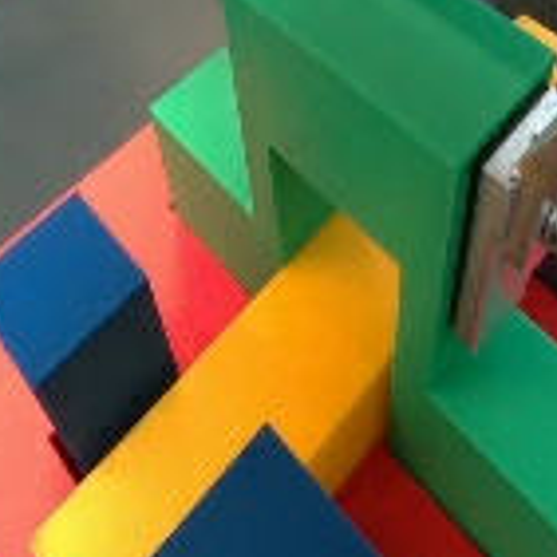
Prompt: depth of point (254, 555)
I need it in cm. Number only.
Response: 11.0

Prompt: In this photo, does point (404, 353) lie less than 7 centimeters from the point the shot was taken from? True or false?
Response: false

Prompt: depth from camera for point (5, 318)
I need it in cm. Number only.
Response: 14.2

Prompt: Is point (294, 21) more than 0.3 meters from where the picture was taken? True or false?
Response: false

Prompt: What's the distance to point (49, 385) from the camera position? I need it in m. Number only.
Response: 0.136

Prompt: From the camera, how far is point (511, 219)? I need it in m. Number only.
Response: 0.106

